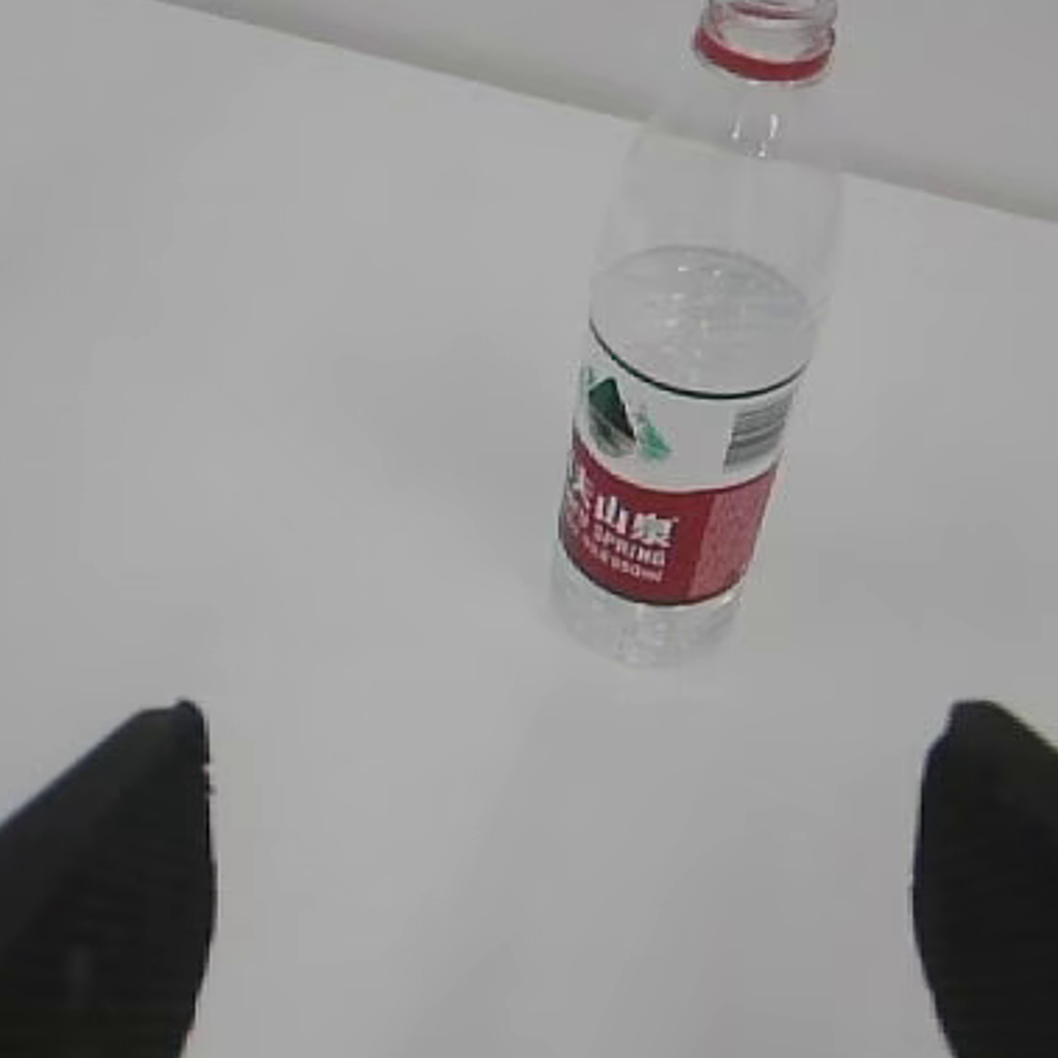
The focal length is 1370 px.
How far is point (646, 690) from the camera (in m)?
0.440
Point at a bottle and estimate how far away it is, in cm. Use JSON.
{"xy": [724, 216], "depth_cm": 33.4}
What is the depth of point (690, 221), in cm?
33.7
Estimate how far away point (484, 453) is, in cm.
50.7
